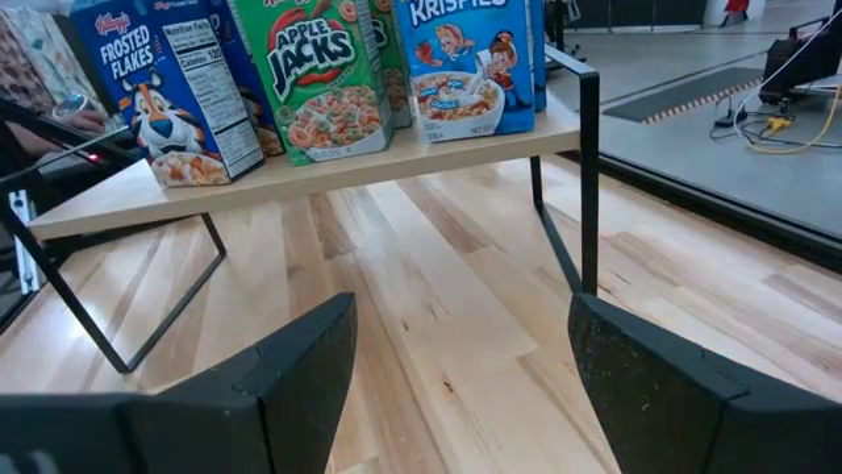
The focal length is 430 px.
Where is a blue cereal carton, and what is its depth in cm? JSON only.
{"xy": [150, 38], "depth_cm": 25.9}
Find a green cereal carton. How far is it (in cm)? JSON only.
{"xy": [311, 34], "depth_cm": 26.4}
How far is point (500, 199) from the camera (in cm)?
53.6
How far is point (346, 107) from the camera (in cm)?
28.5
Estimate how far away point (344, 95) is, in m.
0.28
